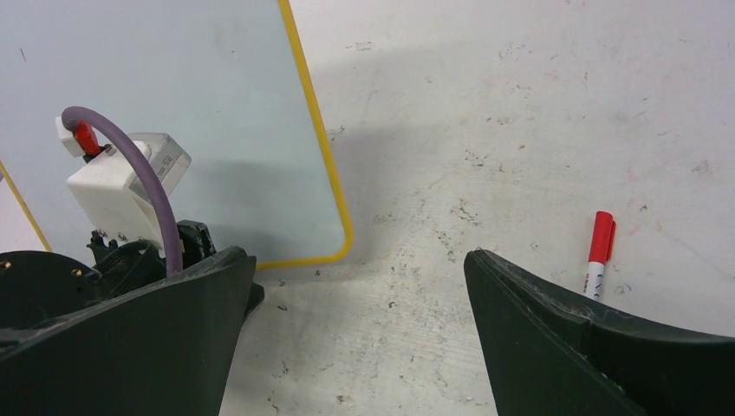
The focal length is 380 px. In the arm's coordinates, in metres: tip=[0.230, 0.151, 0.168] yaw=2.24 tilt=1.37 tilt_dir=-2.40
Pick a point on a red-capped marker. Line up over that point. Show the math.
Red-capped marker: at (603, 233)
Going straight down, the gripper lands at: (430, 329)
Offset right in the image ≈ 0.136 m
Offset up in the image ≈ 0.059 m
Image right, in the arm's axes = (cos(yaw), sin(yaw)) = (cos(2.24), sin(2.24)) = (-0.620, 0.784)
Image up, in the arm's axes = (-sin(yaw), cos(yaw)) = (-0.784, -0.620)
Move = offset right × image right + offset up × image up = 0.136 × (-0.620, 0.784) + 0.059 × (-0.784, -0.620) = (-0.131, 0.070) m
New position = tip + move = (0.230, 0.151) + (-0.131, 0.070) = (0.099, 0.221) m
Length of the move = √((-0.131)² + 0.070²) = 0.149 m
Lined up to begin with (within 0.02 m)? 0.149 ≥ 0.02, so no
